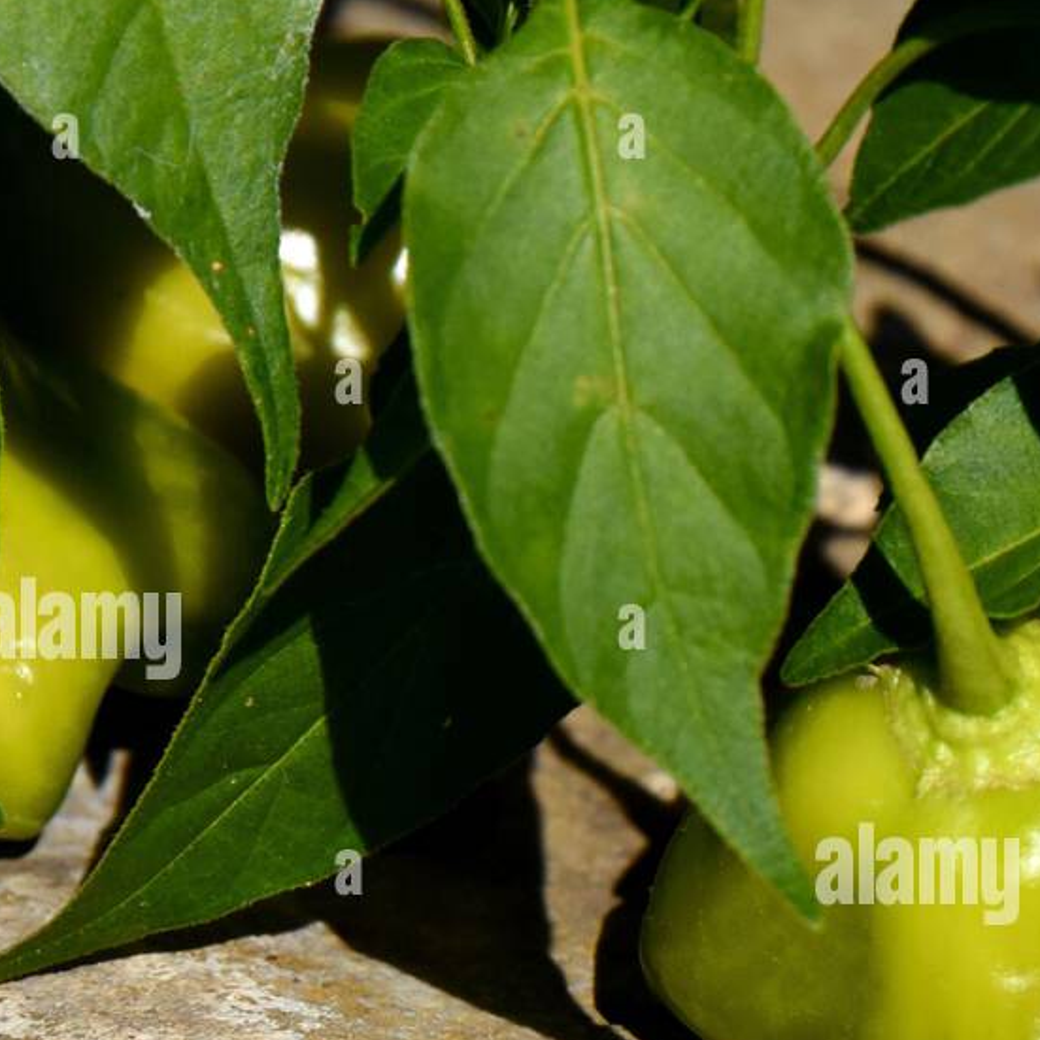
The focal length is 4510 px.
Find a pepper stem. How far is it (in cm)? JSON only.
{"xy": [935, 542], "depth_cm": 32.3}
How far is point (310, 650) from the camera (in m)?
0.341
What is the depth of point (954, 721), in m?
0.333
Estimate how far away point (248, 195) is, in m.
0.312
